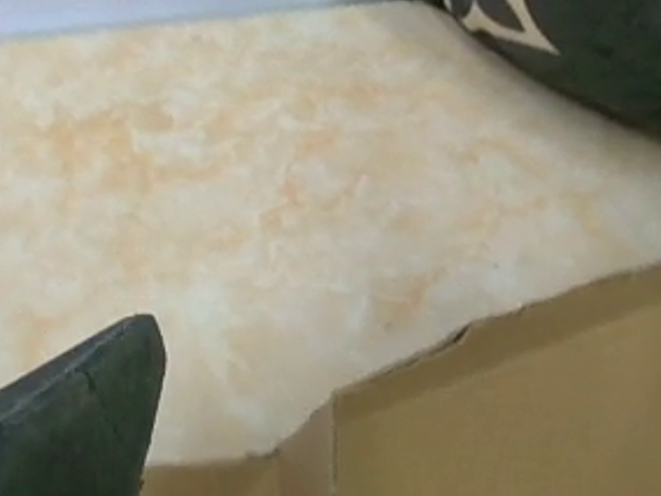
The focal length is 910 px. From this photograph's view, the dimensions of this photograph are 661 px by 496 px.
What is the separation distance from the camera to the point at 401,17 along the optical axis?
68.3 centimetres

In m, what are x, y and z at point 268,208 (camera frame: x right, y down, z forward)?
(-0.036, -0.024, 0.556)

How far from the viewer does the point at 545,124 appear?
64.4 cm

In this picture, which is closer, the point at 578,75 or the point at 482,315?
the point at 482,315

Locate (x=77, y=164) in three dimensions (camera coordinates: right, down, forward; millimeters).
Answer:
(-146, -49, 549)

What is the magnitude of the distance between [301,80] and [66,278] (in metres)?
0.214

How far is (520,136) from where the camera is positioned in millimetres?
633

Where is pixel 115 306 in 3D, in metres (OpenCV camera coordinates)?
(-0.113, 0.031, 0.500)

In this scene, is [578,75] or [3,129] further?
[578,75]

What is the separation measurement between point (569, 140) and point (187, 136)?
10.51 inches

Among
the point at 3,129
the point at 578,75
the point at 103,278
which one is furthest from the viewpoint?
the point at 578,75

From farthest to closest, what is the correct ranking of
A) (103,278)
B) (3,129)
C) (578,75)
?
1. (578,75)
2. (3,129)
3. (103,278)

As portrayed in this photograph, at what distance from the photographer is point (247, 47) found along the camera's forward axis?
63.3cm

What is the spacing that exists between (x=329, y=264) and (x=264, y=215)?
50 millimetres

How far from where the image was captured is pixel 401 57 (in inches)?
25.90

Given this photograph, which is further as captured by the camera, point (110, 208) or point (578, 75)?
point (578, 75)

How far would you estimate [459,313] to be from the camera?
536mm

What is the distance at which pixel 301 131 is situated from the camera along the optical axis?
59.7 centimetres

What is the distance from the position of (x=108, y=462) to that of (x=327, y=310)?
1.285ft

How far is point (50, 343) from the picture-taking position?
481 mm

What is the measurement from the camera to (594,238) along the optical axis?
59.0 cm

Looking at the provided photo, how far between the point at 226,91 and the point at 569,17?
0.228 meters

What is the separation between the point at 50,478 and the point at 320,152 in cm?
48.7
